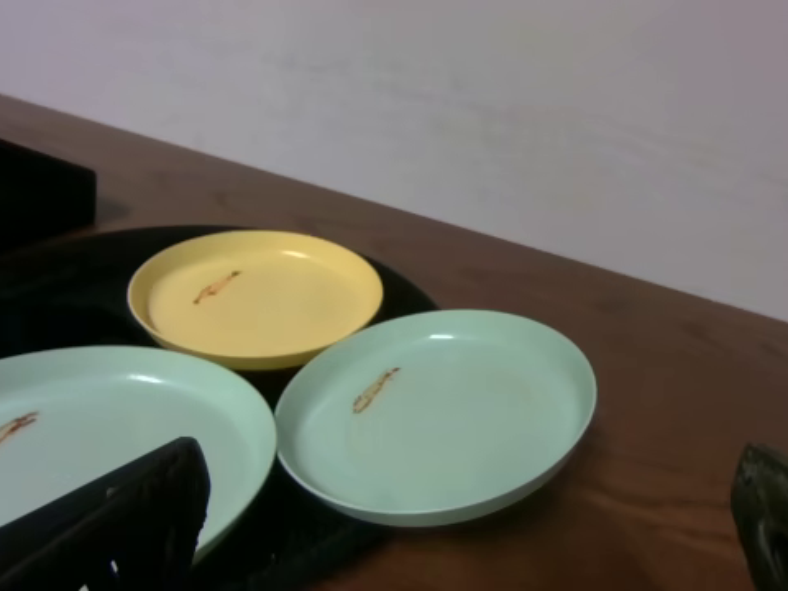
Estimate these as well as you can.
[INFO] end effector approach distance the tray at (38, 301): 270 mm
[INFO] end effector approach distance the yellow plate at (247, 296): 314 mm
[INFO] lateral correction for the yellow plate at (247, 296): left
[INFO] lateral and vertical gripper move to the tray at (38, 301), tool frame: 309 mm left, 92 mm down
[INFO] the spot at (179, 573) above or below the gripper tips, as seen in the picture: below
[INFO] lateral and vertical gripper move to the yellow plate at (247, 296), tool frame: 176 mm left, 108 mm down
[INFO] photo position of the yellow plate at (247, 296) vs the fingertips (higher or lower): higher
